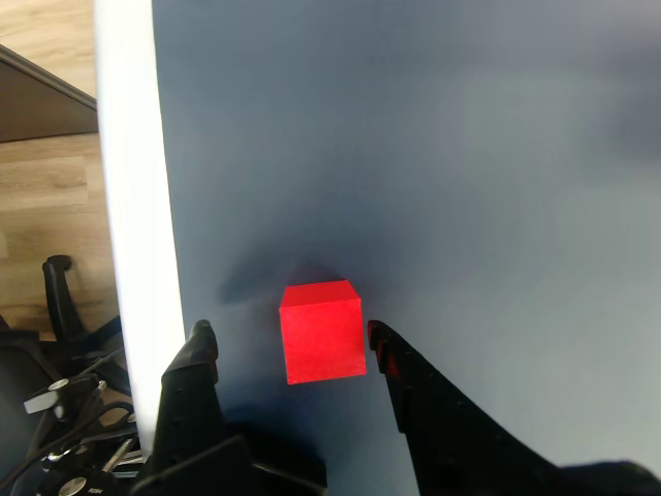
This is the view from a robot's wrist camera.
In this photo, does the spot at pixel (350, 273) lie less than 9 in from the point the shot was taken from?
Yes.
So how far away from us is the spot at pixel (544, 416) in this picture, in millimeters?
180 mm.
